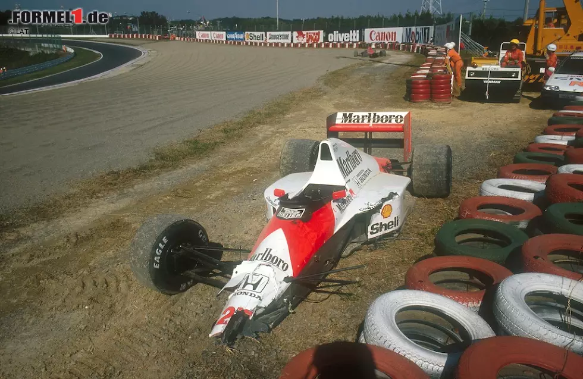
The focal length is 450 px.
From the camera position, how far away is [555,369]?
2.87 m

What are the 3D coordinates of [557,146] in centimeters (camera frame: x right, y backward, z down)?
(527, -895, -85)

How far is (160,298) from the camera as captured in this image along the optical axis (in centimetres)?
519

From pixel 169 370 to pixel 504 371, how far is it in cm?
277

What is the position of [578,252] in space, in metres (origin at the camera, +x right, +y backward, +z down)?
(2.86, -4.50, 0.63)

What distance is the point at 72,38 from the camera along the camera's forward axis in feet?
259

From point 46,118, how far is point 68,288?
13.0 metres

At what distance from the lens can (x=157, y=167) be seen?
1038 cm

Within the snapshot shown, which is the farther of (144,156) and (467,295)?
(144,156)

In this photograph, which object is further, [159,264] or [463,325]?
[159,264]

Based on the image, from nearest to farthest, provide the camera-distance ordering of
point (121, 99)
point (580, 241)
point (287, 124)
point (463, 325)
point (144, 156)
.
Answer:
point (463, 325), point (580, 241), point (144, 156), point (287, 124), point (121, 99)

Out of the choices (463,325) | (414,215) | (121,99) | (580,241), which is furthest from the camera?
(121,99)

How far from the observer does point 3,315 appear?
503cm

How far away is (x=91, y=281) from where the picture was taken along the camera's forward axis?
18.5 feet

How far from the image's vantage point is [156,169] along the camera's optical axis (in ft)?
33.7

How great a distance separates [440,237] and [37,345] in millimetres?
4472

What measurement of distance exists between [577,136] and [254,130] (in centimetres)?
838

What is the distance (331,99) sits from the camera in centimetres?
1848

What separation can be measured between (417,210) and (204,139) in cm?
720

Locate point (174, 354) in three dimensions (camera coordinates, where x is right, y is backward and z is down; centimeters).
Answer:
(-111, -428, 156)

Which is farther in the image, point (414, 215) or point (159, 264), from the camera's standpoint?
point (414, 215)

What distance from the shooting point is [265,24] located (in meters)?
70.2

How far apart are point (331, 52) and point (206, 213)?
3826 cm
